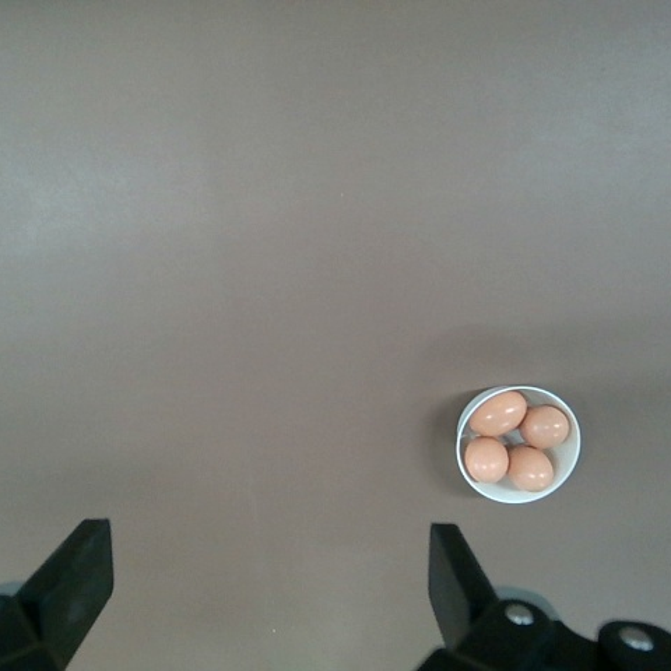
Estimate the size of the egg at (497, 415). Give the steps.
Actual span: about 6.0 cm
Edges: (471, 429), (526, 401)
Span in pixels = sqrt((526 - 471)^2 + (429 - 401)^2) = 62 px
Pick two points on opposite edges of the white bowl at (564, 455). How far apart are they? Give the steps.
Actual span: about 11.7 cm
Edges: (456, 444), (579, 444)
Span in pixels = 579 - 456 = 123 px
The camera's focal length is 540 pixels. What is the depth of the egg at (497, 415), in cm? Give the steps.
Depth = focal length * actual span / span in pixels = 540 * 6.0 / 62 = 52.3 cm
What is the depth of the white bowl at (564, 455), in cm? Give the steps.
Depth = focal length * actual span / span in pixels = 540 * 11.7 / 123 = 51.4 cm
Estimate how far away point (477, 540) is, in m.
0.58
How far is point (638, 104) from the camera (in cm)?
50.1
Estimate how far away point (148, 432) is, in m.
0.57
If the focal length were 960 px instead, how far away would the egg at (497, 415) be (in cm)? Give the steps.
Depth = focal length * actual span / span in pixels = 960 * 6.0 / 62 = 92.9 cm
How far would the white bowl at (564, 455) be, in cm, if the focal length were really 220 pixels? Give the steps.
Depth = focal length * actual span / span in pixels = 220 * 11.7 / 123 = 20.9 cm
